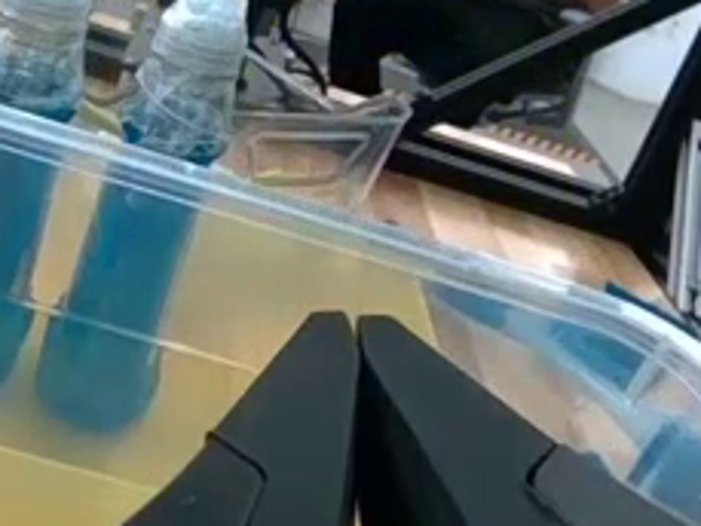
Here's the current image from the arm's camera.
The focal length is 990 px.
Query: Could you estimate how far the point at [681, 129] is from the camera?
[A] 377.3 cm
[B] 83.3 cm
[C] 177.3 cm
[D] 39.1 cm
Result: [B] 83.3 cm
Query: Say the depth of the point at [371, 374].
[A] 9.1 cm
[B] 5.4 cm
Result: [A] 9.1 cm
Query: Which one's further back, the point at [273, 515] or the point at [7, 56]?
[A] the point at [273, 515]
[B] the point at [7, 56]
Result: [B] the point at [7, 56]
